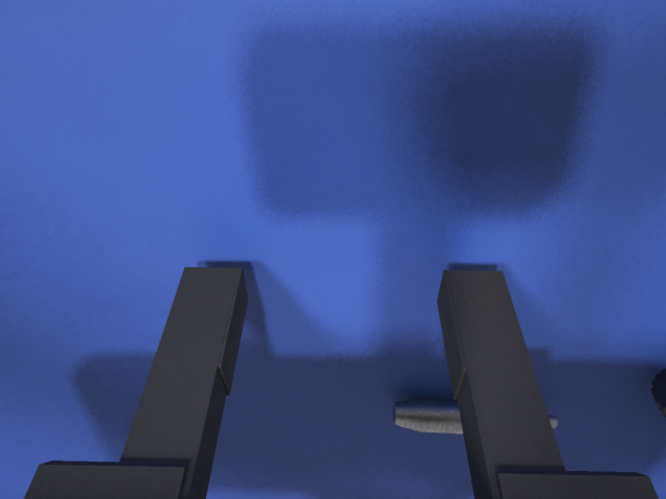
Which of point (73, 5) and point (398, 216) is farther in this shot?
point (398, 216)

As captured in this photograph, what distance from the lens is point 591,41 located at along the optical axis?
0.08 m

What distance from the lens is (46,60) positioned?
0.08 meters

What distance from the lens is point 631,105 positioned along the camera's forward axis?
0.09m

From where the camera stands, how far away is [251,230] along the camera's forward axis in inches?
4.14

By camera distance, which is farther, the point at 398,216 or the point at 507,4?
the point at 398,216

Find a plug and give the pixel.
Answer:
[433,415]

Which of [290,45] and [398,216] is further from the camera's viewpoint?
[398,216]

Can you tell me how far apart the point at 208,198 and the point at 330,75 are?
0.04 m

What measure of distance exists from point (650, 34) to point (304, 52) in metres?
0.06

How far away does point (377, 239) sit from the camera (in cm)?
10.6

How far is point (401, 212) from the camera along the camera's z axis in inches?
3.99

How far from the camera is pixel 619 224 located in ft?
0.34

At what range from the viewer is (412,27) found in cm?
7.9

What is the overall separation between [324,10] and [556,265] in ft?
0.24

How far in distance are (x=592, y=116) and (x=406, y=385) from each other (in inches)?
3.29

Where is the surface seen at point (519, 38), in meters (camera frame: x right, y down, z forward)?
(0.030, -0.034, 0.080)

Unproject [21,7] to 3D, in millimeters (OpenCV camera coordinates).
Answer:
(-49, -38, 78)
